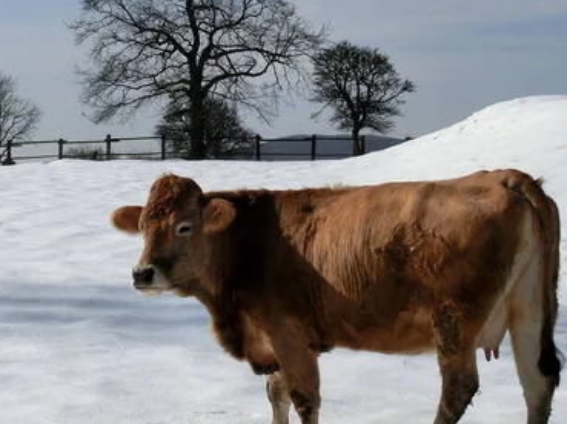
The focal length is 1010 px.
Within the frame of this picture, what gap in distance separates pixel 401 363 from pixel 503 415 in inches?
66.7

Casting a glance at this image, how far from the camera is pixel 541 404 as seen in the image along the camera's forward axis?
5.34m

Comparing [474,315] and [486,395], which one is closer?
[474,315]

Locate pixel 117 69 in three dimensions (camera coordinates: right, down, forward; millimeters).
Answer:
(-7559, -6474, 45797)

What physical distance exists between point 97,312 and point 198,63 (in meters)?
37.3

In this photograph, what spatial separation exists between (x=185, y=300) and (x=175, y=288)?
188 inches

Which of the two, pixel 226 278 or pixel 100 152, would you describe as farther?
pixel 100 152

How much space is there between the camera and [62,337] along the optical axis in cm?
873

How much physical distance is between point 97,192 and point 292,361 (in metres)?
13.4

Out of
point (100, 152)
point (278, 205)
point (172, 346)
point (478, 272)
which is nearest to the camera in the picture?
point (478, 272)

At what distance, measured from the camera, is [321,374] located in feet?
25.4

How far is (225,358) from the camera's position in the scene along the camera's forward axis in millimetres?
8198

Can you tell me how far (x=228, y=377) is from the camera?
762 centimetres

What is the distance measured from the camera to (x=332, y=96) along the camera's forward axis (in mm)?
58806

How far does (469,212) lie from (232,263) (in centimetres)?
148

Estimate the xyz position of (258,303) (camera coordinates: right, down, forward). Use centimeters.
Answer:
(-14, 53, 586)

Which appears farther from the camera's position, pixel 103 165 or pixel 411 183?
pixel 103 165

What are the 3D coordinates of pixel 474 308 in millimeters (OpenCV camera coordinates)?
(974, 491, 5195)

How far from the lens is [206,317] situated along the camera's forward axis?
9.82 metres

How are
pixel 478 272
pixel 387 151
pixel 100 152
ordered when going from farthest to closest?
pixel 100 152 > pixel 387 151 > pixel 478 272

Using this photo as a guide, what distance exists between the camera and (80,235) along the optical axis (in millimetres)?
14052

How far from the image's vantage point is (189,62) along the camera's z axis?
151 feet

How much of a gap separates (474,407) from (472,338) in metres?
1.52
